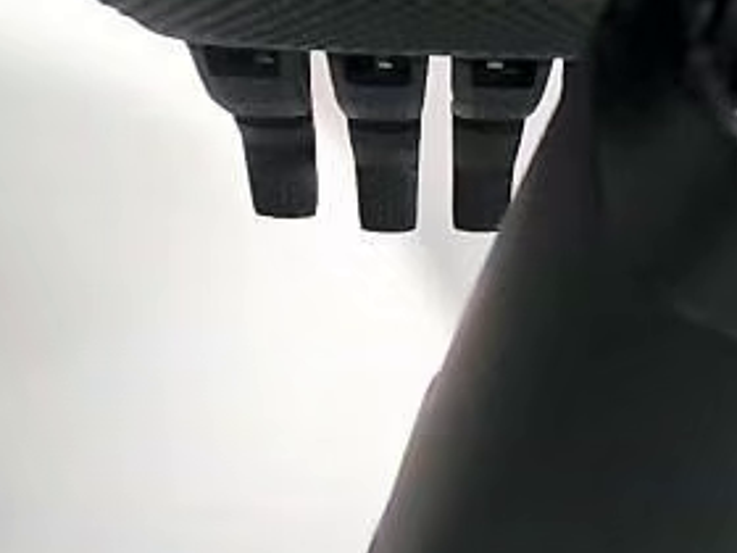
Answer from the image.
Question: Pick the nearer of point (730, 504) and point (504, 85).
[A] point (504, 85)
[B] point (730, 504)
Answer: B

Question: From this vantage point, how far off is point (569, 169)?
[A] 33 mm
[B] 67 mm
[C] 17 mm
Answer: B

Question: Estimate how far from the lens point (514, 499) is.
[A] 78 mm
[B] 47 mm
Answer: A

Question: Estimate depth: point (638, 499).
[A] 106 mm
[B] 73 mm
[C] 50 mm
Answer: B

